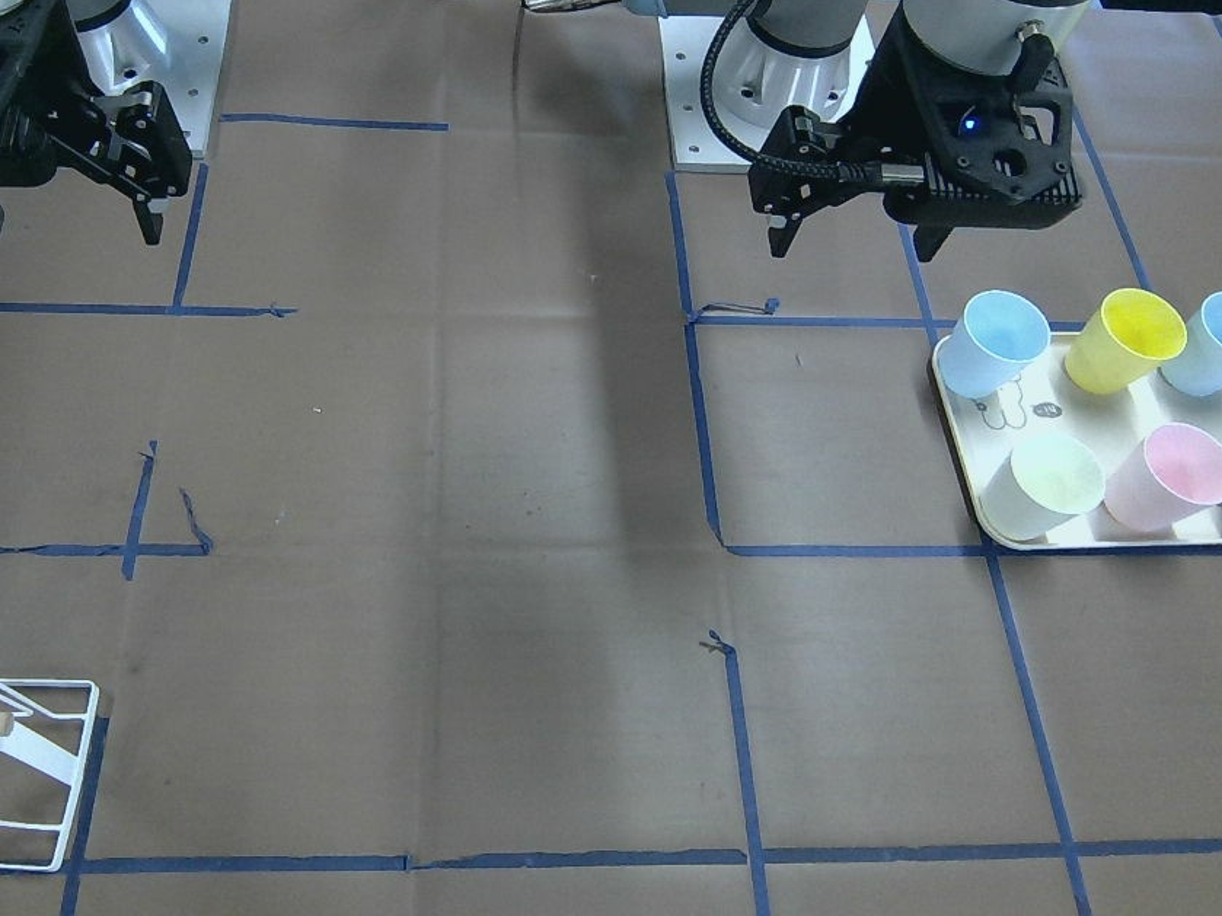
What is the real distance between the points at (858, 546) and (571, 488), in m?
0.25
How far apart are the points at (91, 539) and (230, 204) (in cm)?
37.1
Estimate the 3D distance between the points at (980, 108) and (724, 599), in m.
0.48
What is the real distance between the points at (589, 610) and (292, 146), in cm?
57.9
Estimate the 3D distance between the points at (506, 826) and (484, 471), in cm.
29.2
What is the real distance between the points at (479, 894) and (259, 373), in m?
0.48
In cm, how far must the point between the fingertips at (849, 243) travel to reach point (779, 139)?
10.8
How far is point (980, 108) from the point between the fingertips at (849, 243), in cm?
16.8
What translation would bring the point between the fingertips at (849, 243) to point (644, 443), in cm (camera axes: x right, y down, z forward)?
-9.1, 13.6, 28.6
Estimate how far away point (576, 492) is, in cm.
88.8
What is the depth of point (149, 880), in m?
0.72
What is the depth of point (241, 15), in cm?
115.9
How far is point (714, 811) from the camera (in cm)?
76.2
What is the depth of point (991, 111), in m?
0.46
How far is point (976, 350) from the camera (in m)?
0.91
